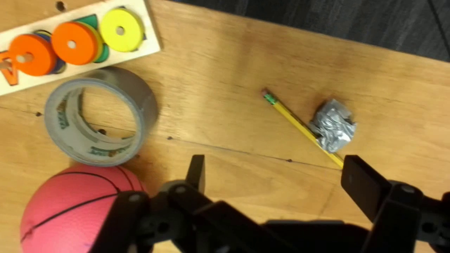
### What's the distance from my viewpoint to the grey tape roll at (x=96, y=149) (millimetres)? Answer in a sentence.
The range from the camera to the grey tape roll at (x=96, y=149) is 269mm.

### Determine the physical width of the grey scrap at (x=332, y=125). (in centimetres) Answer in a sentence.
The real-world width of the grey scrap at (x=332, y=125) is close to 4.6cm.

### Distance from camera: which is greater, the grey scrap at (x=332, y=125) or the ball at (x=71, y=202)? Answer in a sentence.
Of the grey scrap at (x=332, y=125) and the ball at (x=71, y=202), the one sitting further away is the grey scrap.

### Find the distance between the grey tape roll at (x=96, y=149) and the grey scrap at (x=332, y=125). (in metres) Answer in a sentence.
Going straight from the grey tape roll at (x=96, y=149) to the grey scrap at (x=332, y=125) covers 0.247m.

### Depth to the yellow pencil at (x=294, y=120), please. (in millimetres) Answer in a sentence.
The yellow pencil at (x=294, y=120) has a depth from the camera of 280mm.

